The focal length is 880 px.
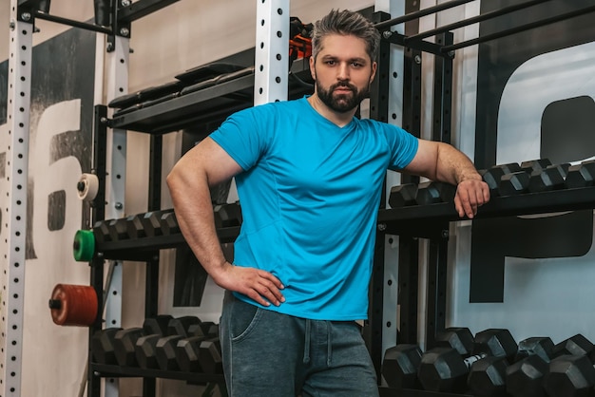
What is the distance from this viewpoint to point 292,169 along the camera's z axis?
6.72ft

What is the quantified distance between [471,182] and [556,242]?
0.58 metres

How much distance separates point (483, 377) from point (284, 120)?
0.82 m

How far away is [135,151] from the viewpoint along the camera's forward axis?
4.45 meters

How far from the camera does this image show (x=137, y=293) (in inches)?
171

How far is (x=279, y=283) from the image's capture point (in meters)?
2.00

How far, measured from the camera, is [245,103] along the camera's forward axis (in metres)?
3.29

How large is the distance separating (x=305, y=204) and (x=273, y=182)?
0.09m

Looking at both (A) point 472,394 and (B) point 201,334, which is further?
(B) point 201,334

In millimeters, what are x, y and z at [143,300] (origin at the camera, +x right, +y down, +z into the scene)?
(-758, 501, 4312)

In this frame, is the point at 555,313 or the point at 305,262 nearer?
the point at 305,262

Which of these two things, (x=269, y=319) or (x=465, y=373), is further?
(x=465, y=373)

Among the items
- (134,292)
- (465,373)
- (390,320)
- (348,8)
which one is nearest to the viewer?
(465,373)

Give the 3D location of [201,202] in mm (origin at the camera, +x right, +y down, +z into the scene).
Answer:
(-225, 10, 2055)

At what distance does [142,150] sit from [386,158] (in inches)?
94.4

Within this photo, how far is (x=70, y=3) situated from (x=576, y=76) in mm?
3259

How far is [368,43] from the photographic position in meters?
2.13

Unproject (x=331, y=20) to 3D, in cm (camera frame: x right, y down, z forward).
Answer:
(8, -43, 210)

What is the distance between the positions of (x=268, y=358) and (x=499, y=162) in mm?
1239

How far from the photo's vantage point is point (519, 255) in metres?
2.76

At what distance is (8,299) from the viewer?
12.4ft

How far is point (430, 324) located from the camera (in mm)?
2867

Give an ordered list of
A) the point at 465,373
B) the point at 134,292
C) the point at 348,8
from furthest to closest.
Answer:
the point at 134,292
the point at 348,8
the point at 465,373
